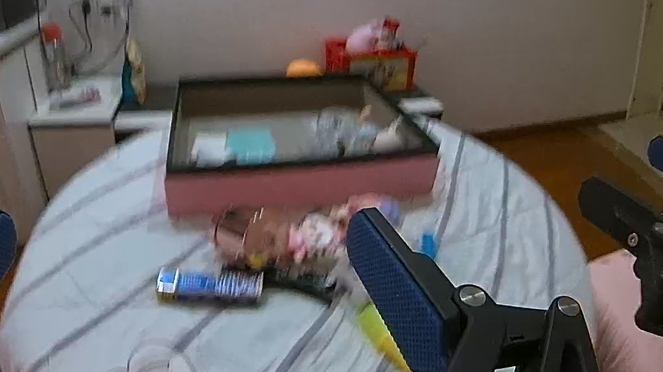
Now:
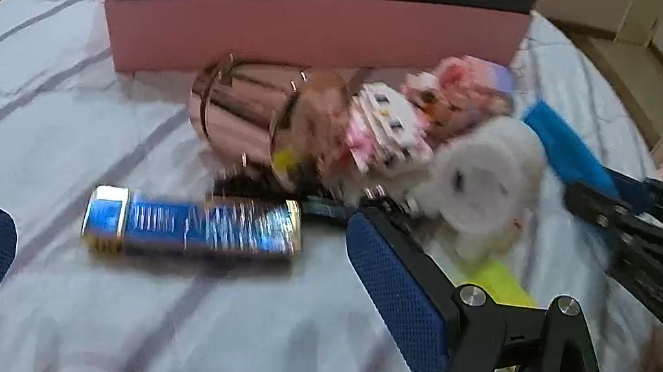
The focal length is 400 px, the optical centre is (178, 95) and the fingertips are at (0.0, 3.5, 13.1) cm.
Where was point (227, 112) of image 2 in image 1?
[226, 234]
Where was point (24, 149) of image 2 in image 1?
[119, 254]
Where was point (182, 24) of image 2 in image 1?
[206, 191]
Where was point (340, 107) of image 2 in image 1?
[289, 228]
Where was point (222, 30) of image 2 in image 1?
[228, 193]
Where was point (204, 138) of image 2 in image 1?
[217, 247]
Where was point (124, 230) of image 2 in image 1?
[176, 288]
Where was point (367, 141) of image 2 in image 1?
[302, 245]
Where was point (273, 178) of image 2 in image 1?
[250, 265]
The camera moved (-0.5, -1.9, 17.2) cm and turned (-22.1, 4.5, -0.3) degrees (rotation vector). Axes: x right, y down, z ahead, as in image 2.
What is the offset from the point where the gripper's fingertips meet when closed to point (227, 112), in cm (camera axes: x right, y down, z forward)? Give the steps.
In image 1: (226, 234)
Lens distortion: too large to triangulate
Depth ≈ 15.4 cm
Right of the camera = (x - centre x) · depth / focal length = (227 - 178) · 15.4 / 400 = 1.9 cm
Down from the camera = (y - centre y) · depth / focal length = (112 - 95) · 15.4 / 400 = 0.7 cm
Offset = (right, down, depth) - fingertips = (1.9, 0.7, 15.4) - (0.0, 3.5, 13.1) = (1.9, -2.8, 2.3) cm
Between the fingers? no
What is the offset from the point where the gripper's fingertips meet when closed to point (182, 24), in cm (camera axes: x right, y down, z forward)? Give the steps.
In image 1: (206, 191)
Lens distortion: too large to triangulate
Depth ≈ 20.0 cm
Right of the camera = (x - centre x) · depth / focal length = (182 - 178) · 20.0 / 400 = 0.2 cm
Down from the camera = (y - centre y) · depth / focal length = (24 - 95) · 20.0 / 400 = -3.5 cm
Offset = (right, down, depth) - fingertips = (0.2, -3.5, 20.0) - (0.0, 3.5, 13.1) = (0.2, -7.0, 6.9) cm
Between the fingers? no
